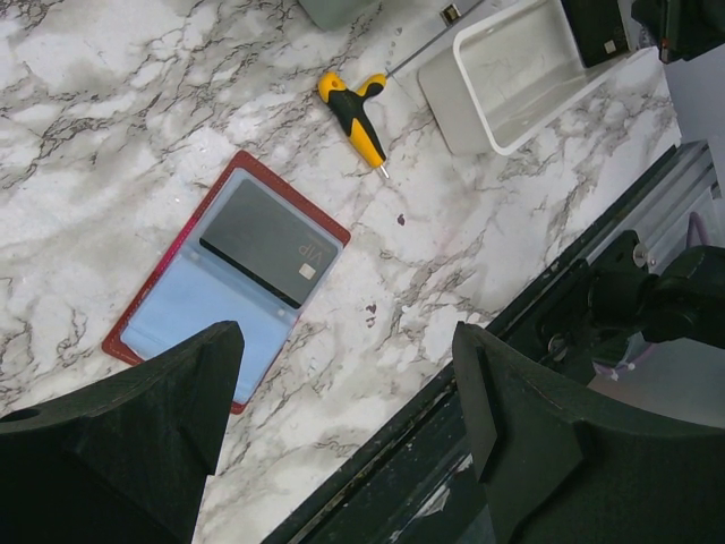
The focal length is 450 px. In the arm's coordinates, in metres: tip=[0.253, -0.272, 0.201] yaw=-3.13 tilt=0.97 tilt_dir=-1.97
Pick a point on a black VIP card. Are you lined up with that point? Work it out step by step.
Black VIP card: at (257, 235)
Where the gripper would land if lowered straight down: (228, 302)
Gap right in the image ≈ 0.019 m
Gap up in the image ≈ 0.046 m
Image right, in the arm's axes = (cos(yaw), sin(yaw)) = (cos(-3.13), sin(-3.13)) = (-1.000, -0.012)
Image up, in the arm's axes = (-sin(yaw), cos(yaw)) = (0.012, -1.000)
Move = gap right × image right + gap up × image up = 0.019 × (-1.000, -0.012) + 0.046 × (0.012, -1.000) = (-0.018, -0.046) m
Goal = tip + move = (0.253, -0.272) + (-0.018, -0.046) = (0.235, -0.318) m
Length of the move = √((-0.018)² + (-0.046)²) = 0.049 m
Lined up (within 0.02 m)? 0.049 ≥ 0.02, so no
